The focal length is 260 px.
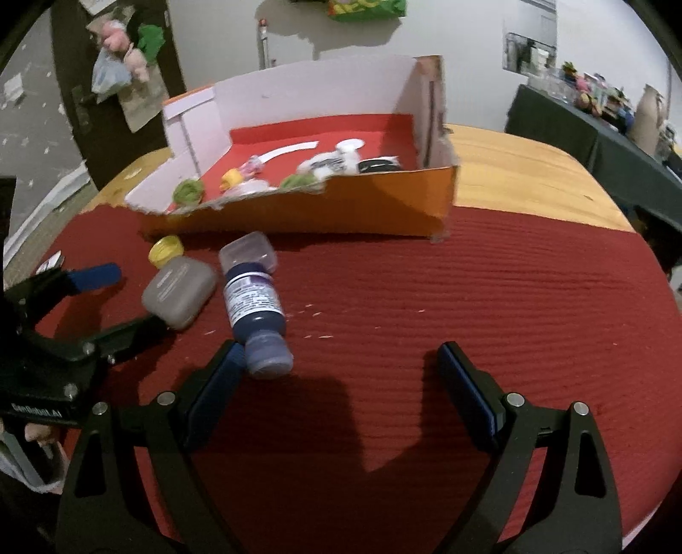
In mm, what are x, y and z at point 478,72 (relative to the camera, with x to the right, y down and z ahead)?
(651, -929, 834)

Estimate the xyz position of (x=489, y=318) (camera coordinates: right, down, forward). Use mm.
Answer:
(83, 26, 127)

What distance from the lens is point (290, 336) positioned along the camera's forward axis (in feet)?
0.440

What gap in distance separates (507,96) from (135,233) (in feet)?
4.819

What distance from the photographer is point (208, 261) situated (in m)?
0.181

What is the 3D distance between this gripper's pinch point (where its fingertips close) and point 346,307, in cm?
2.2

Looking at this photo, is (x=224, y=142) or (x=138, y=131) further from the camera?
(x=138, y=131)

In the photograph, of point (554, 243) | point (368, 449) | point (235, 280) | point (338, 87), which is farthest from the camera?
point (338, 87)

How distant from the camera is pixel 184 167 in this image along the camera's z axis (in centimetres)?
26.3

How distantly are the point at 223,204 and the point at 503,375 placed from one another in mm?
180

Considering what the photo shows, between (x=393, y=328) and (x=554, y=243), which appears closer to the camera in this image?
(x=393, y=328)

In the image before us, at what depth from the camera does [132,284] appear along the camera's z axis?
0.575 ft

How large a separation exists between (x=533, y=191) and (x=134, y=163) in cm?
79.6

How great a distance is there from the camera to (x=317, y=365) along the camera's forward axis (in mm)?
122

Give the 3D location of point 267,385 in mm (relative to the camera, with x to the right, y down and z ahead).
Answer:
(-35, 55, 117)

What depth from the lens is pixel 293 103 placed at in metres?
0.293

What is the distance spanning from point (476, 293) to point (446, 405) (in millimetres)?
68

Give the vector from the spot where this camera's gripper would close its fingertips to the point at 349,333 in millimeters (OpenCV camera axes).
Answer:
(4, -5, 3)

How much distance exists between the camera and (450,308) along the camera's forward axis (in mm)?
134

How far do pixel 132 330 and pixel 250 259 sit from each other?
83mm

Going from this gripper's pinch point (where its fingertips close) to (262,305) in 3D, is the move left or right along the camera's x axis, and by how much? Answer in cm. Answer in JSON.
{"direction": "left", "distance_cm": 3.6}

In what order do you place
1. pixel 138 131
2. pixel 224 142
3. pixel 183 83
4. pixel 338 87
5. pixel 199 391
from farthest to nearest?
pixel 183 83 > pixel 138 131 > pixel 224 142 > pixel 338 87 > pixel 199 391

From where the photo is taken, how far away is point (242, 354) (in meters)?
0.108

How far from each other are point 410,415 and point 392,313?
0.055m

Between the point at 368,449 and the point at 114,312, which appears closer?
the point at 368,449

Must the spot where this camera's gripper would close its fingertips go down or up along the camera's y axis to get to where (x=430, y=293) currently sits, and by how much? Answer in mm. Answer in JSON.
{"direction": "up", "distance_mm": 24}

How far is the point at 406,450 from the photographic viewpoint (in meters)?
0.090
